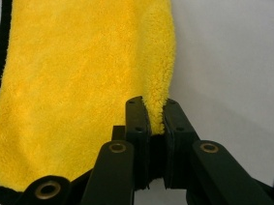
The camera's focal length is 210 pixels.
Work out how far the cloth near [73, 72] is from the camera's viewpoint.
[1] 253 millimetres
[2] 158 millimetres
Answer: [2] 158 millimetres
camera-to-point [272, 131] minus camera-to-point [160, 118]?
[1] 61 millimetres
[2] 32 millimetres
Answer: [2] 32 millimetres
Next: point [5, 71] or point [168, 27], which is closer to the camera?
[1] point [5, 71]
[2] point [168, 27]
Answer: [2] point [168, 27]
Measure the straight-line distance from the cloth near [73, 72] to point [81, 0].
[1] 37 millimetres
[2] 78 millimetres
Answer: [2] 78 millimetres
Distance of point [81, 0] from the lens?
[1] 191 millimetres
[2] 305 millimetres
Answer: [1] 191 millimetres
